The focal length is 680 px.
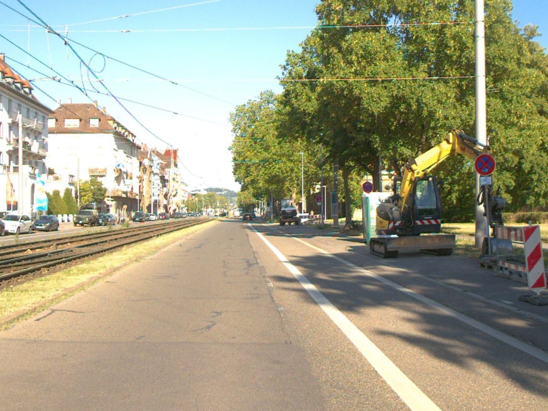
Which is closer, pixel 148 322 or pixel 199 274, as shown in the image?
pixel 148 322

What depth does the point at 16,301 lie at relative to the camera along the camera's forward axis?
1072cm

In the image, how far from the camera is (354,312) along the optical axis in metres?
10.9

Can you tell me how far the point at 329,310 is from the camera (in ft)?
35.9

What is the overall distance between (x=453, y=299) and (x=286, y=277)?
4570 millimetres

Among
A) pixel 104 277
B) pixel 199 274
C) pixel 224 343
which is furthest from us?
pixel 199 274

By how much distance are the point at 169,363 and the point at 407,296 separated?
7471 mm

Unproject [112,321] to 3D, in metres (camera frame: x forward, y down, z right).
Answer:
(9.52, 1.57, -2.29)

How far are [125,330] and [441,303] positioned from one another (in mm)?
6177

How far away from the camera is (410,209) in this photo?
23555mm

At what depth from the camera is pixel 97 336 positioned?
333 inches

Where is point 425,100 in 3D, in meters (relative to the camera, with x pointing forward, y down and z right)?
(30.52, -4.45, 6.76)

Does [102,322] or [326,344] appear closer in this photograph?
[326,344]

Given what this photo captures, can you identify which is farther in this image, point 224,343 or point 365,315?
point 365,315

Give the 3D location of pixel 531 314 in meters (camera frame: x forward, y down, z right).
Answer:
(10.67, 1.62, 3.99)

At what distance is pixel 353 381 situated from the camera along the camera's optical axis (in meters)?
6.36

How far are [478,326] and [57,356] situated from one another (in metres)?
6.10

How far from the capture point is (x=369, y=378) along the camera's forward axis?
6.40 metres

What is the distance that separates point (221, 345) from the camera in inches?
309

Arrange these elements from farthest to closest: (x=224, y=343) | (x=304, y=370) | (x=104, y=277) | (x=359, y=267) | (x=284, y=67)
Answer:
(x=284, y=67) > (x=359, y=267) > (x=104, y=277) > (x=224, y=343) > (x=304, y=370)

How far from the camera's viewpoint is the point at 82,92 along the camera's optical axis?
24274 mm

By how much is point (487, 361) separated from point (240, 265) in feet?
40.6

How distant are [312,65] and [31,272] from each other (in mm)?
31592
